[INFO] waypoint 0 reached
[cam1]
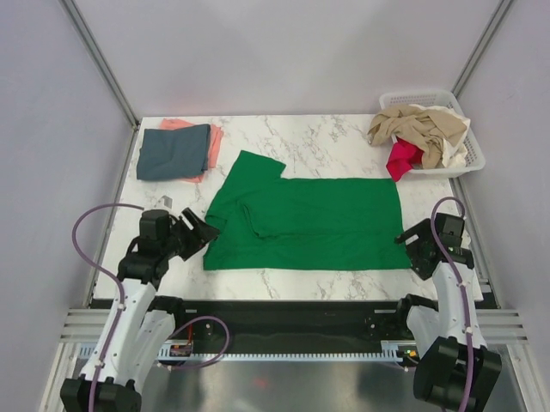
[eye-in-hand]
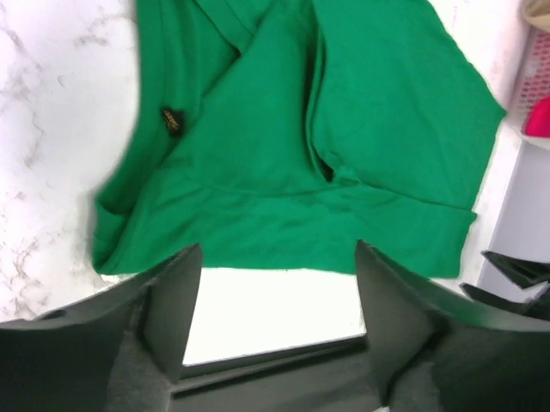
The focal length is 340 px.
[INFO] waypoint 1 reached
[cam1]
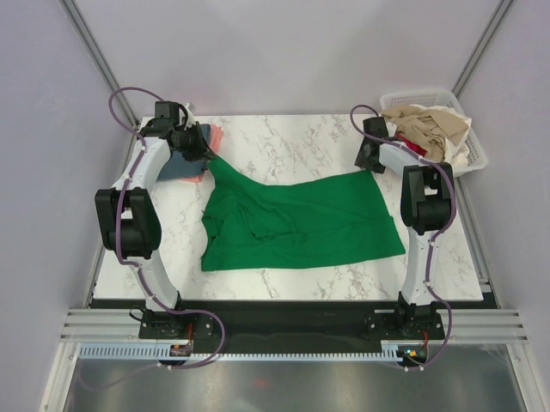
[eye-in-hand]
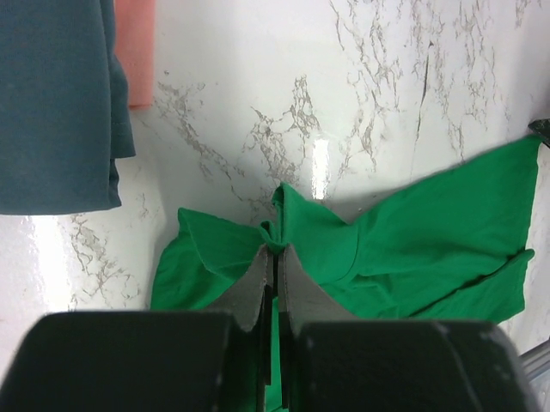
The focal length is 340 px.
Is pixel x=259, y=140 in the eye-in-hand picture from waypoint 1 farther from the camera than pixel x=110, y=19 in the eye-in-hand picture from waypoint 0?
Yes
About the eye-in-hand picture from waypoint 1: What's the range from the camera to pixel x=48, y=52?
0.156 m
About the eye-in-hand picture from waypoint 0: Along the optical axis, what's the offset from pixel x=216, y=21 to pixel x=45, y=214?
-0.032 m
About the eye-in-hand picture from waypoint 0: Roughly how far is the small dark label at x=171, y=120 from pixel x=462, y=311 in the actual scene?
0.198 m
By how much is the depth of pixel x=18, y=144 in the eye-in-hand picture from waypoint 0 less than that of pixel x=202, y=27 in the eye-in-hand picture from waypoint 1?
0.062 m
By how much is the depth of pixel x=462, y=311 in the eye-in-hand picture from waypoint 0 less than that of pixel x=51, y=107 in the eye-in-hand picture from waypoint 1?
0.089 m
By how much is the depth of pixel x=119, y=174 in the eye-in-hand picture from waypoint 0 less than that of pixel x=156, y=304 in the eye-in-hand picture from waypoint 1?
0.058 m
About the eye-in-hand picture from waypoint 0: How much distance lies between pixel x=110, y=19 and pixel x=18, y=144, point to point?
0.085 m
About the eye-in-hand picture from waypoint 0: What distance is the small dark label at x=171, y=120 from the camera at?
0.218 m
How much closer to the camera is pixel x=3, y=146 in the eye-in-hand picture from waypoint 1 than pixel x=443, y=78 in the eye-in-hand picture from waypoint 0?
0.274 m
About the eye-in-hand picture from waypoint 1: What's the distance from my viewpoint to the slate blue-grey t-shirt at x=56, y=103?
0.163 m
